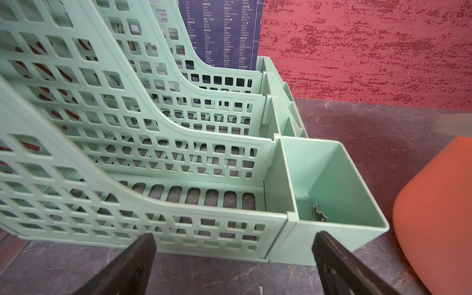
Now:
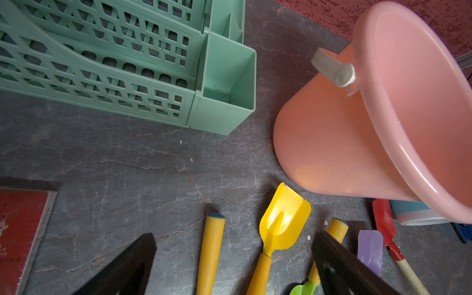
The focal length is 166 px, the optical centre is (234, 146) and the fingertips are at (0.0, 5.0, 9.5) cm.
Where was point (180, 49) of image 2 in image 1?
[247, 162]
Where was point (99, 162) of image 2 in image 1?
out of view
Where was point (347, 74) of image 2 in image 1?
out of view
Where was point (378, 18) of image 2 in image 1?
out of view
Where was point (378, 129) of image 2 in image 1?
out of view
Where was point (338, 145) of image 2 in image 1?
out of view
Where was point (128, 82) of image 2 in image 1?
[197, 217]
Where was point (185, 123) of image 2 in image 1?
[264, 256]
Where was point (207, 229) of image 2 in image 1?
out of view
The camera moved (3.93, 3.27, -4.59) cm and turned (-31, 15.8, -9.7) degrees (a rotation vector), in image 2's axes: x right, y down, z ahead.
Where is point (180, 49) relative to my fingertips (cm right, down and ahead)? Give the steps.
Same point in image 1: (247, 162)
Lens distortion: small
Corrected for the turn = (247, 162) rotated by (31, -15.8, 9.7) degrees = (204, 64)
Shift in x = 204 - 180 = 24 px
Pixels from centre = 204 - 234 = -30 px
Depth = (focal length * move right - pixels from centre * move ahead) / shift = (166 * 3.93 - (-30) * (-4.59)) / 24 = (652.38 - 137.7) / 24 = 514.68 / 24 = 21.4 cm
Right of the camera ~ -6.9 cm
Down from the camera ~ -11.7 cm
From the fingertips = (right, down, depth) - fingertips = (-6.9, -11.7, 21.4) - (0.0, 5.0, 9.5) = (-6.9, -16.7, 11.9) cm
Between the fingers? no
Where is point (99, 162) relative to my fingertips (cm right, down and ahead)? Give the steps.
Same point in image 1: out of view, so can't triangulate
Depth by eye ~ 19.9 cm
Right of the camera = (x - centre x) * depth / focal length = (99 - 234) * 19.9 / 166 = -16.2 cm
Down from the camera = (y - centre y) * depth / focal length = (162 - 146) * 19.9 / 166 = 1.9 cm
From the fingertips = (right, down, depth) - fingertips = (-16.2, 1.9, 19.9) - (0.0, 5.0, 9.5) = (-16.2, -3.1, 10.4) cm
Between the fingers? no
